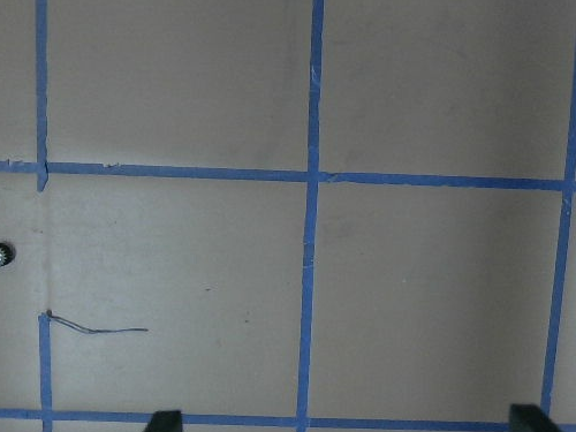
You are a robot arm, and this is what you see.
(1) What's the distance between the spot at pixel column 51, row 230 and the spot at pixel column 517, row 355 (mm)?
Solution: 458
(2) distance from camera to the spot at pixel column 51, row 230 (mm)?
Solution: 502
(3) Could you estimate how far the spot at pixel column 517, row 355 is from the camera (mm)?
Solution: 511
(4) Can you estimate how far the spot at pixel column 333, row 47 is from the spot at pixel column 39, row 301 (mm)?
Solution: 360
